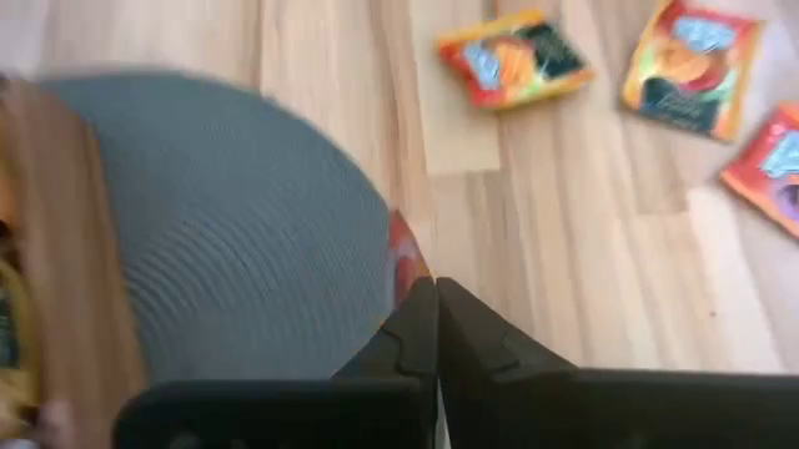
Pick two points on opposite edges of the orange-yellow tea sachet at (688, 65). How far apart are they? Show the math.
Physical span ≈ 6.5 cm
Endpoints: (635, 51), (746, 81)
Apparent span = √((746 - 635)² + (81 - 51)²) = 115 px
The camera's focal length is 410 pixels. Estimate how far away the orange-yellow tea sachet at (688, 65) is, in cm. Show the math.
Distance from the camera = focal length · physical span / apparent span = 410 · 6.5 / 115 = 23.2 cm
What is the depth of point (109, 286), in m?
0.196
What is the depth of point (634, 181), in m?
0.219
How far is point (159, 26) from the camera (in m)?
0.252
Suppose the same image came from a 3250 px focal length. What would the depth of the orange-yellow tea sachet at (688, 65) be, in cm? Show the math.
Distance from the camera = focal length · physical span / apparent span = 3250 · 6.5 / 115 = 183.7 cm
